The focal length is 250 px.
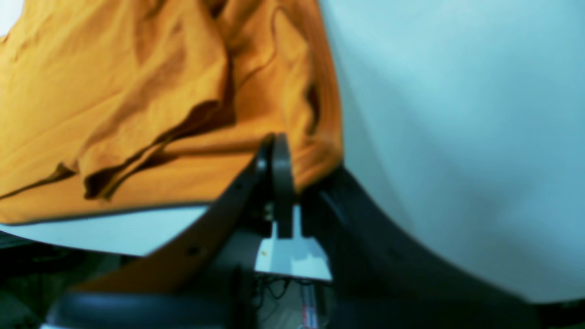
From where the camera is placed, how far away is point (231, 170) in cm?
14.1

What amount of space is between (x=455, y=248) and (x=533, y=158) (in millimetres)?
45

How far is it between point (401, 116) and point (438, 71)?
0.072 ft

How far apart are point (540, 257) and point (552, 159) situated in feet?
0.122

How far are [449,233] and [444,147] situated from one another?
36 mm

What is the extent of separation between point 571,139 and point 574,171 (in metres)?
0.012

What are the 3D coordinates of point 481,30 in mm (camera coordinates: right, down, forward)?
(73, -52, 95)

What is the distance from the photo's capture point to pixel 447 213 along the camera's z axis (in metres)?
0.105

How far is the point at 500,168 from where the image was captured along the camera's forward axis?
3.76 inches

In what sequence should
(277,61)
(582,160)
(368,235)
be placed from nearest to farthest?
(368,235) < (582,160) < (277,61)

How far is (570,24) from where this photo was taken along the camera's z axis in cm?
8.6

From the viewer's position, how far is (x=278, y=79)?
12.7 cm

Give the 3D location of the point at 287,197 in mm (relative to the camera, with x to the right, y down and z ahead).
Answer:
(-2, 12, 90)

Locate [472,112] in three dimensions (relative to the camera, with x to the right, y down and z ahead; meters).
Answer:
(0.070, -0.021, 0.098)

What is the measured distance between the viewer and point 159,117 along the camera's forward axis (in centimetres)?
15.5

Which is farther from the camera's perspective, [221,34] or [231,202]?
[221,34]

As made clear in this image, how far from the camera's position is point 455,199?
0.103 meters

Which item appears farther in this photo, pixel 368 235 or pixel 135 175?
pixel 135 175

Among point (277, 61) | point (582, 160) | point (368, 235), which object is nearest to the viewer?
point (368, 235)

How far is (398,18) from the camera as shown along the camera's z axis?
0.351 ft

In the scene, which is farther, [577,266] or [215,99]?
[215,99]

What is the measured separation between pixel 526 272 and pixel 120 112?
229 mm

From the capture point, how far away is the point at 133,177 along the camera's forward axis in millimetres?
166
